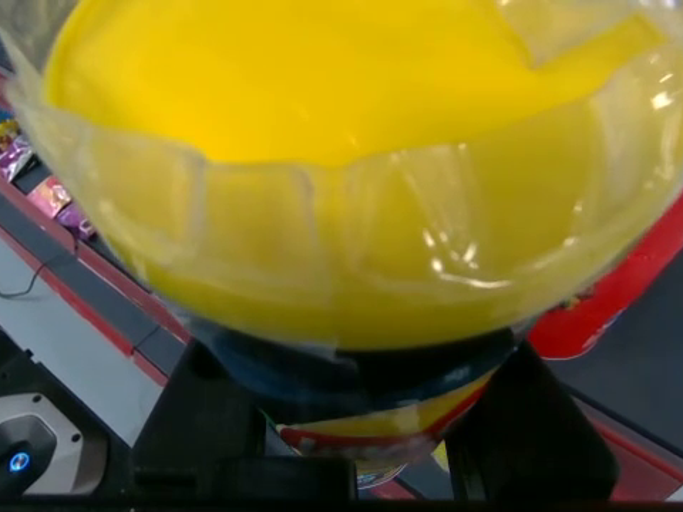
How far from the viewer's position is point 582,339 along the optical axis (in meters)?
0.247

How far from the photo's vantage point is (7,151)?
100.8cm

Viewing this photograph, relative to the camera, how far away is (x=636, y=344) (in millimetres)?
268

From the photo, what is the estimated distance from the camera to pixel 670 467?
23.4 centimetres

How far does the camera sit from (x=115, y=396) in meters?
1.160

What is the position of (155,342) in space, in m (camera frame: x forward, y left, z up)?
(1.179, 0.486, -0.225)

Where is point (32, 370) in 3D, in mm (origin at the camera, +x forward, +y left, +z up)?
(421, 296, -110)

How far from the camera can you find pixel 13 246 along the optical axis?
135.2cm

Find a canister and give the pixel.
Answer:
(337, 171)

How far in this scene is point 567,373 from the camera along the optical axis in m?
0.259

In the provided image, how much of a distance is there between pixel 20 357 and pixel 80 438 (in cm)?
11.3

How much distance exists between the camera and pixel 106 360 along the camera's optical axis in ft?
3.958

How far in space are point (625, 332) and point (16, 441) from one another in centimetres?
47.5

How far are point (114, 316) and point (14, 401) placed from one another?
0.884 metres

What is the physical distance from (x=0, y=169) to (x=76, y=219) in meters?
0.277
